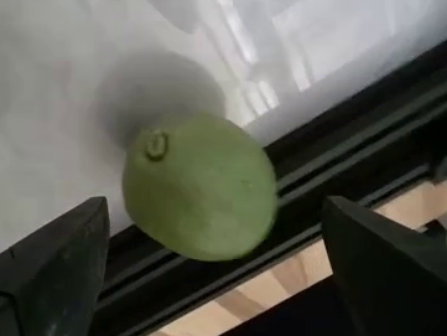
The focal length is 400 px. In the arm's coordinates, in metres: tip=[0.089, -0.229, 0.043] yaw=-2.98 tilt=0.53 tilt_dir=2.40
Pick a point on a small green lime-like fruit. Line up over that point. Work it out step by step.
Small green lime-like fruit: at (198, 185)
Where the gripper would land: (194, 174)
Offset right in the picture: about 0.001 m
Offset up in the picture: about -0.002 m
Picture right, in the arm's axes = (cos(yaw), sin(yaw)) = (cos(-2.98), sin(-2.98)) = (-0.987, -0.161)
Picture up, in the arm's axes = (-sin(yaw), cos(yaw)) = (0.161, -0.987)
Move = offset right * picture right + offset up * picture up = 0.001 * (-0.987, -0.161) + (-0.002) * (0.161, -0.987) = (-0.001, 0.002) m
Goal = tip + move = (0.089, -0.229) + (-0.001, 0.002) = (0.088, -0.227) m
Distance to move = sqrt((-0.001)^2 + 0.002^2) = 0.002 m
Lined up before moving (within 0.02 m)? 0.002 < 0.02, so yes
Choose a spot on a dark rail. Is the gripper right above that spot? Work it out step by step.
Dark rail: at (359, 126)
Where the gripper would land: (194, 174)
Offset right in the picture: about 0.095 m
Offset up in the picture: about -0.033 m (measured parallel to the ground, though from here the point appears above the landing spot)
Picture right, in the arm's axes = (cos(yaw), sin(yaw)) = (cos(-2.98), sin(-2.98)) = (-0.987, -0.161)
Picture up, in the arm's axes = (-sin(yaw), cos(yaw)) = (0.161, -0.987)
Move = offset right * picture right + offset up * picture up = 0.095 * (-0.987, -0.161) + (-0.033) * (0.161, -0.987) = (-0.099, 0.017) m
Goal = tip + move = (0.089, -0.229) + (-0.099, 0.017) = (-0.010, -0.212) m
Distance to move = sqrt((-0.099)^2 + 0.017^2) = 0.100 m
Lined up (within 0.02 m)? 0.100 >= 0.02, so no
